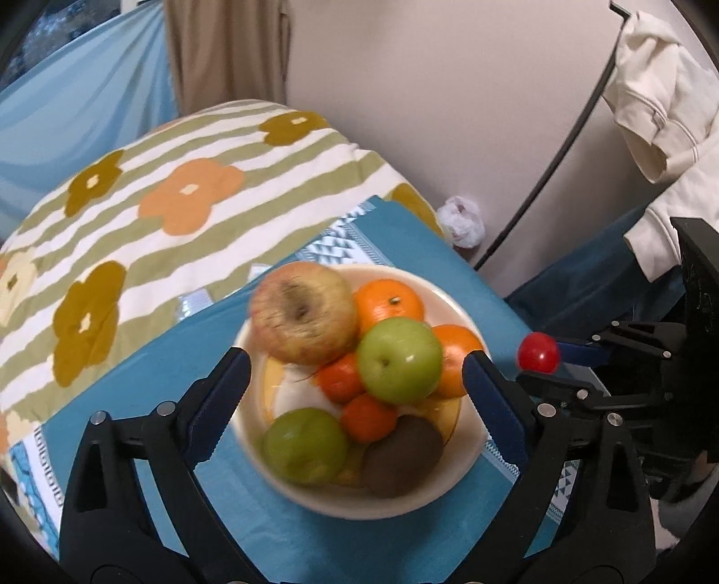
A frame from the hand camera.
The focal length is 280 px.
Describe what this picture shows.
A pale round dish of assorted fruit sits on a blue cloth between dark gripper fingers, while another gripper at the right holds a small red ball-like object near a bed with a striped, flowered cover.
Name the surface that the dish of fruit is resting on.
It is resting on a surface covered with a blue cloth that has a patterned blue and white border.
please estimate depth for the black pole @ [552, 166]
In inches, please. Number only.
15.1
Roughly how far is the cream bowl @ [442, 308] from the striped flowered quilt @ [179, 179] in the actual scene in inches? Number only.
27.6
